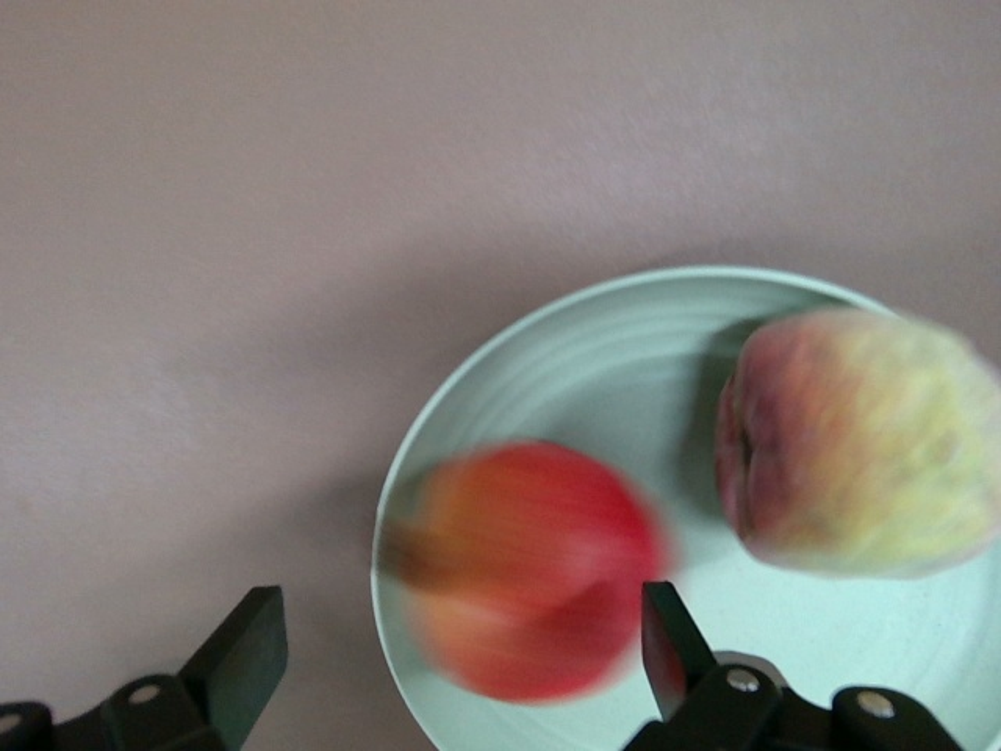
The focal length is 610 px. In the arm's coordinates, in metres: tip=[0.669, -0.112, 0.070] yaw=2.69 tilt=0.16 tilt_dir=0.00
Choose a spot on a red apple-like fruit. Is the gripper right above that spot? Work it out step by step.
Red apple-like fruit: pixel (532, 567)
Where the gripper would land: (474, 571)
Gap right in the image ≈ 0.017 m
Gap up in the image ≈ 0.003 m
Image right, in the arm's axes = (cos(yaw), sin(yaw)) = (cos(2.69), sin(2.69)) = (-0.900, 0.436)
Image up, in the arm's axes = (-sin(yaw), cos(yaw)) = (-0.436, -0.900)
Move = gap right * image right + gap up * image up = 0.017 * (-0.900, 0.436) + 0.003 * (-0.436, -0.900) = (-0.017, 0.005) m
Goal = tip + move = (0.669, -0.112) + (-0.017, 0.005) = (0.652, -0.107) m
Length of the move = sqrt((-0.017)^2 + 0.005^2) = 0.018 m
Lined up (within 0.02 m)? 0.018 < 0.02, so yes
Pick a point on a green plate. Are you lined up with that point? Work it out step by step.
Green plate: pixel (624, 352)
Where the gripper would land: (474, 571)
Gap right in the image ≈ 0.045 m
Gap up in the image ≈ 0.059 m
Image right, in the arm's axes = (cos(yaw), sin(yaw)) = (cos(2.69), sin(2.69)) = (-0.900, 0.436)
Image up, in the arm's axes = (-sin(yaw), cos(yaw)) = (-0.436, -0.900)
Move = gap right * image right + gap up * image up = 0.045 * (-0.900, 0.436) + 0.059 * (-0.436, -0.900) = (-0.066, -0.033) m
Goal = tip + move = (0.669, -0.112) + (-0.066, -0.033) = (0.603, -0.145) m
Length of the move = sqrt((-0.066)^2 + (-0.033)^2) = 0.074 m
Lined up (within 0.02 m)? 0.074 >= 0.02, so no
